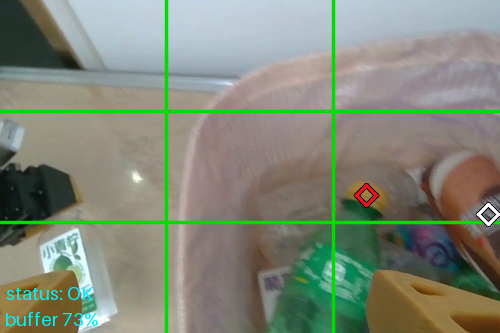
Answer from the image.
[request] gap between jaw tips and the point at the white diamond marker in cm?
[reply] 24.4cm
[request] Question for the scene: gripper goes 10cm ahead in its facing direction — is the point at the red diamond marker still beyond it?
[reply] yes
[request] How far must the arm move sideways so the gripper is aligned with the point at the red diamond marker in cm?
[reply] right: 10.5cm
